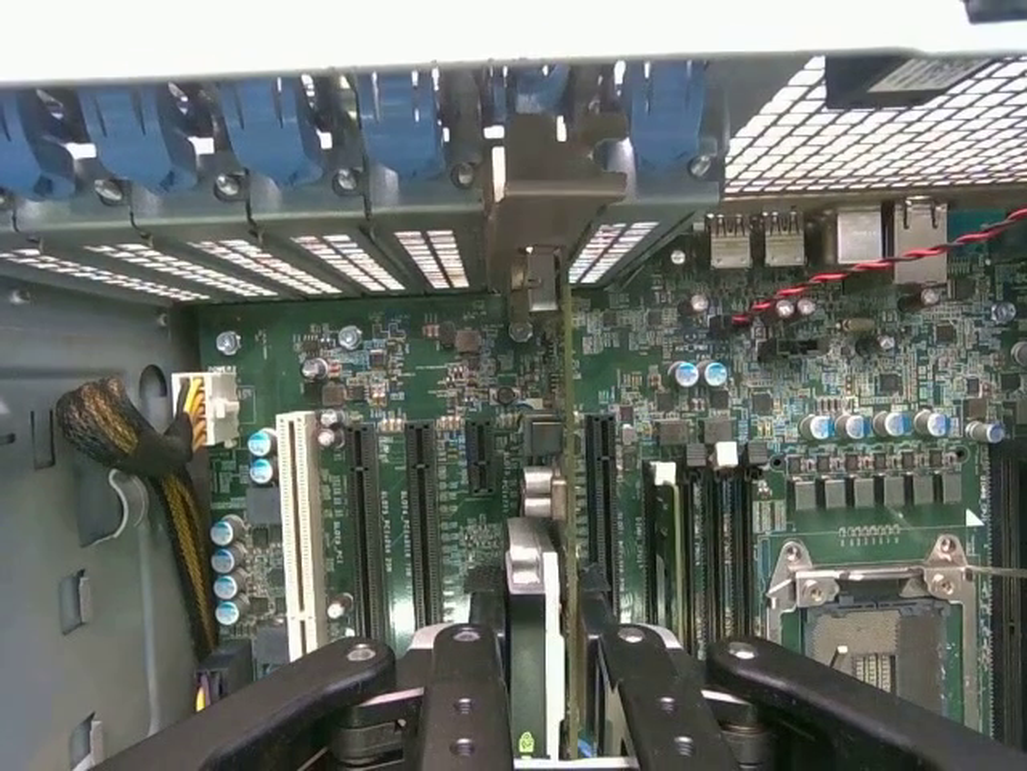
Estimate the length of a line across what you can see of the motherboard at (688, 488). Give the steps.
Physical size ≈ 27.5 cm
Endpoints: (212, 488), (990, 488)
Size in pixels = 990 − 212 = 778 px
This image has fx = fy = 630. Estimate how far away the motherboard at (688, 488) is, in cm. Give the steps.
Depth = focal length × physical size ÷ size in pixels = 630 × 27.5 ÷ 778 = 22.3 cm
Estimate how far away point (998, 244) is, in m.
0.220
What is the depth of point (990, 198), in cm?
19.2
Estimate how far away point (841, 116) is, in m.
0.127
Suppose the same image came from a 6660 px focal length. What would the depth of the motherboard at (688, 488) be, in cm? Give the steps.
Depth = focal length × physical size ÷ size in pixels = 6660 × 27.5 ÷ 778 = 235.4 cm
